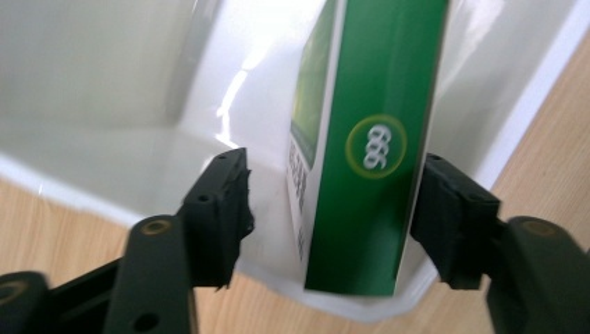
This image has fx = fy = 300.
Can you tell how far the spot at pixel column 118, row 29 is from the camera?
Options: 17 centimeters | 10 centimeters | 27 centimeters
17 centimeters
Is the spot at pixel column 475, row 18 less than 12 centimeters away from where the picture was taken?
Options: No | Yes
No
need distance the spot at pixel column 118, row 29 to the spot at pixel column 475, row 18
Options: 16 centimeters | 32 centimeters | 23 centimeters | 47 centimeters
23 centimeters
